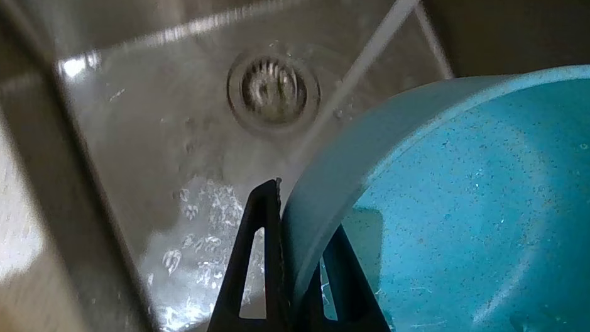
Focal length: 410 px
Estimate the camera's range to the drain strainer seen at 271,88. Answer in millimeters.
It's 497 millimeters away.
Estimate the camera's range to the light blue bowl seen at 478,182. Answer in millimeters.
It's 144 millimeters away.
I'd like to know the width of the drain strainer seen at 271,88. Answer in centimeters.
About 11.5 centimeters, judging by the image.
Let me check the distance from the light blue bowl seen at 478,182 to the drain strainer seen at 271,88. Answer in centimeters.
I'd say 38.5 centimeters.
